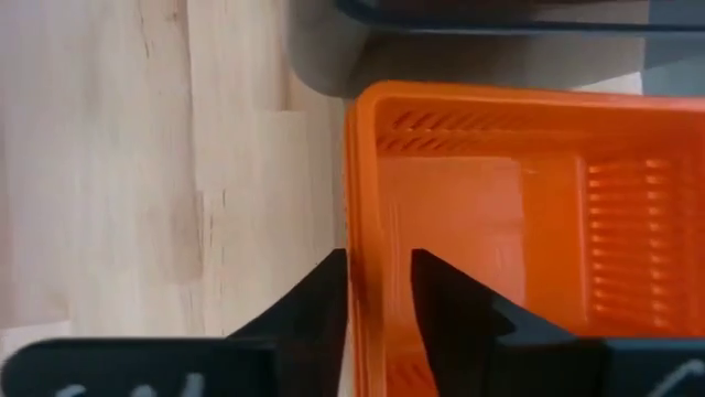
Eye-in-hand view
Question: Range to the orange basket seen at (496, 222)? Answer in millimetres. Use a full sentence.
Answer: The estimated depth of the orange basket seen at (496, 222) from the camera is 189 mm.

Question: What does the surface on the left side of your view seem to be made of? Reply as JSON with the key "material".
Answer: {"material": "wood or wood-look laminate"}

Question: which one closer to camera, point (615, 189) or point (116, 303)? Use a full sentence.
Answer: In this photo, of point (615, 189) and point (116, 303), the one closer to the camera is point (615, 189).

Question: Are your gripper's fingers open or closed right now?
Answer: They are open, with a gap between them.

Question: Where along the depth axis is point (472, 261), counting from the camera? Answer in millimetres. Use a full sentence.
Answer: In camera coordinates, point (472, 261) has a depth of 185 mm.

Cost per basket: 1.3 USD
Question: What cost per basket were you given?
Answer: 1.3 USD

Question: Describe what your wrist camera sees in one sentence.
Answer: An orange plastic basket sits on a light wood-look surface beside a grey container, with the dark gripper fingers on either side of the basket's rim.

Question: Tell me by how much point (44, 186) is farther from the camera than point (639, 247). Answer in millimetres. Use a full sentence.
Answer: Seen from the camera, point (44, 186) lies further off than point (639, 247) by about 75 mm.

